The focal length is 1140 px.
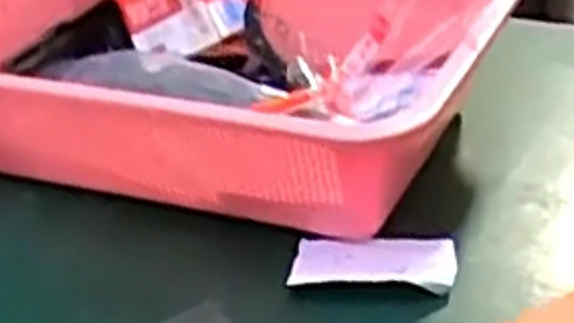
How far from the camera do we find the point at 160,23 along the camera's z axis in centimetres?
68.7

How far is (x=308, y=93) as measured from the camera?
0.614m

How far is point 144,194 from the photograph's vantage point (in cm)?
59.1

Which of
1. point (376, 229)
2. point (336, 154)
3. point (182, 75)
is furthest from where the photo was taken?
point (182, 75)

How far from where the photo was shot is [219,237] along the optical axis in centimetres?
57.9

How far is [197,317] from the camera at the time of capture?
0.519 meters

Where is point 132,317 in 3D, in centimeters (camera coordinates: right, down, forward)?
(-7.2, 7.3, 52.6)

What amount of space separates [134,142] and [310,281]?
0.365ft

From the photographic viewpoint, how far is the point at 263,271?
54.7 cm

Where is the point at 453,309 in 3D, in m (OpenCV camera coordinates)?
(0.075, 0.067, 0.519)

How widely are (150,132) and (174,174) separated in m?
0.031

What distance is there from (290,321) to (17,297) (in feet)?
0.440

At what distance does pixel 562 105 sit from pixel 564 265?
129mm

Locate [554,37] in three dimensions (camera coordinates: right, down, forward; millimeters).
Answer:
(168, -78, 734)

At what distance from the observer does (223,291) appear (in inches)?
21.03

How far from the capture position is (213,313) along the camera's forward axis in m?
0.521

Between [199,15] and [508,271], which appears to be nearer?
[508,271]

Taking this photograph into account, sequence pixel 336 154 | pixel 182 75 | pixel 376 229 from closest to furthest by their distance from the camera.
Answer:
pixel 336 154, pixel 376 229, pixel 182 75

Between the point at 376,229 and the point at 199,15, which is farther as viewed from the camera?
the point at 199,15

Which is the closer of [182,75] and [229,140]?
[229,140]

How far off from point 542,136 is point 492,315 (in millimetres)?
143

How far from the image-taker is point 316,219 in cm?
55.4

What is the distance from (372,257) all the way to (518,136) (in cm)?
13.6
